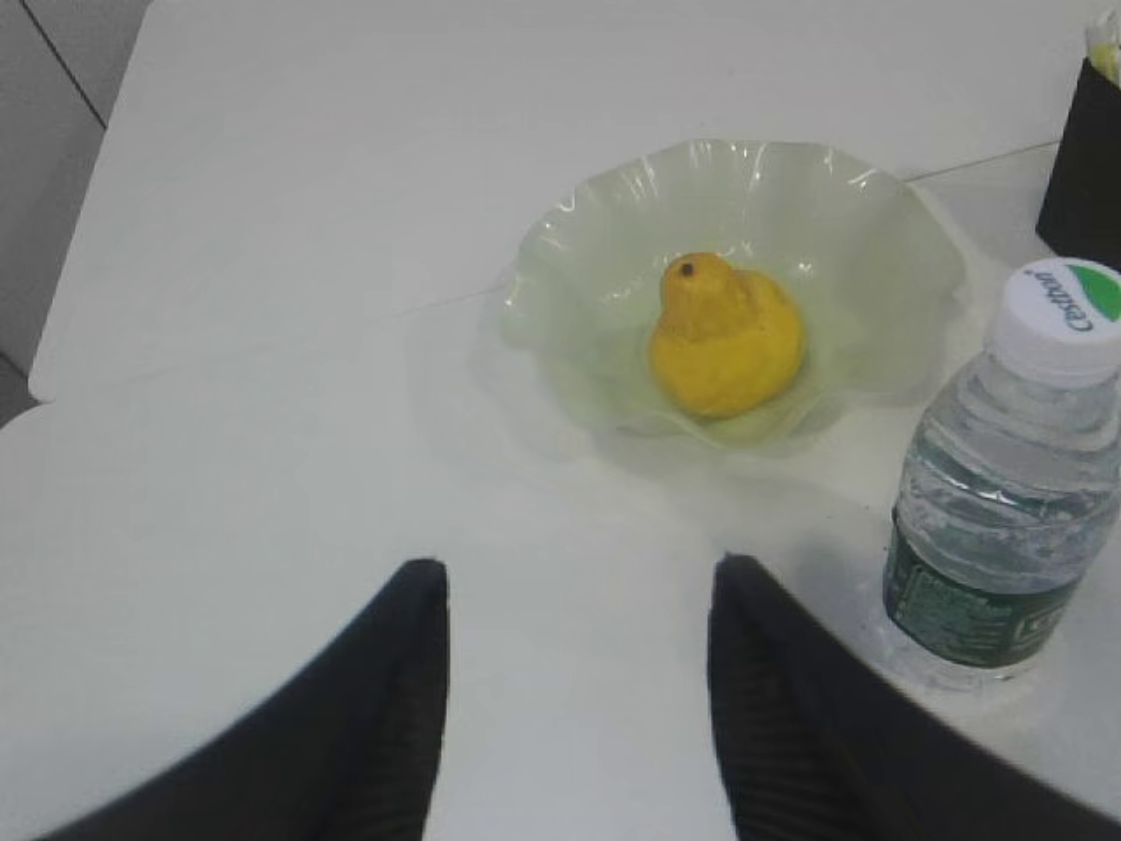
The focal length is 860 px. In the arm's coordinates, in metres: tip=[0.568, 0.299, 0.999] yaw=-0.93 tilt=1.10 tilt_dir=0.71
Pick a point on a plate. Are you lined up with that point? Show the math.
Plate: at (878, 228)
Where the gripper would land if it went straight down: below the image
Offset right in the image ≈ 0.134 m
Offset up in the image ≈ 0.307 m
Image right, in the arm's axes = (cos(yaw), sin(yaw)) = (cos(-0.93), sin(-0.93)) = (0.598, -0.802)
Image up, in the arm's axes = (-sin(yaw), cos(yaw)) = (0.802, 0.598)
Move = offset right × image right + offset up × image up = 0.134 × (0.598, -0.802) + 0.307 × (0.802, 0.598) = (0.326, 0.076) m
Goal = tip + move = (0.568, 0.299) + (0.326, 0.076) = (0.894, 0.375) m
Distance to move = √(0.326² + 0.076²) = 0.335 m
Lined up (within 0.02 m)? 0.335 ≥ 0.02, so no
